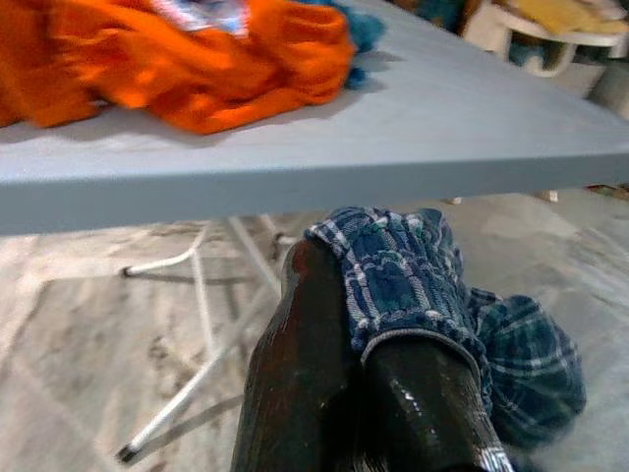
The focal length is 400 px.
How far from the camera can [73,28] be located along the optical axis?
22.1 centimetres

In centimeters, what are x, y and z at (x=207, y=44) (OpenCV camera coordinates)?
(-6.6, -11.6, 24.0)

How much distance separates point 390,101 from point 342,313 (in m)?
0.345

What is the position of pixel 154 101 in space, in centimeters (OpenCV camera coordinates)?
(-10.2, -8.5, 25.0)

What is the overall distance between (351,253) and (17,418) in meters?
1.037

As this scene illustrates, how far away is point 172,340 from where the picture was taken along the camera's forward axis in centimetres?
99.0

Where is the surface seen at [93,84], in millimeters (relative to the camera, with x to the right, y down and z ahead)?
(-131, -90, 233)

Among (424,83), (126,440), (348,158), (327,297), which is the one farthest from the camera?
(126,440)

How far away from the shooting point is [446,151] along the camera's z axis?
12.09 inches

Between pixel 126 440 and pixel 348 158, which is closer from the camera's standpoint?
pixel 348 158

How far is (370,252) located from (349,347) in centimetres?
2.2

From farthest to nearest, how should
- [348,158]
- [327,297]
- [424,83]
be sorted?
[424,83] > [348,158] > [327,297]

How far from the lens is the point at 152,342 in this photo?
0.981 m

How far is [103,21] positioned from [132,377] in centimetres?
86.9

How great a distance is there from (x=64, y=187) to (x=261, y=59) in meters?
0.147

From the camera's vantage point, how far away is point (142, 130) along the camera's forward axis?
0.246 meters

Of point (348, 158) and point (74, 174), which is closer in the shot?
point (74, 174)

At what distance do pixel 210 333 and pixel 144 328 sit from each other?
0.538 ft

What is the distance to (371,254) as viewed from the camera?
77 millimetres

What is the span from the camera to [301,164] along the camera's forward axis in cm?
24.9

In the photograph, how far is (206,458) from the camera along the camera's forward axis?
0.801m

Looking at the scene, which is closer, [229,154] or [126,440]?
[229,154]

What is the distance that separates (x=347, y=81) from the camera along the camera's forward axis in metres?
0.378
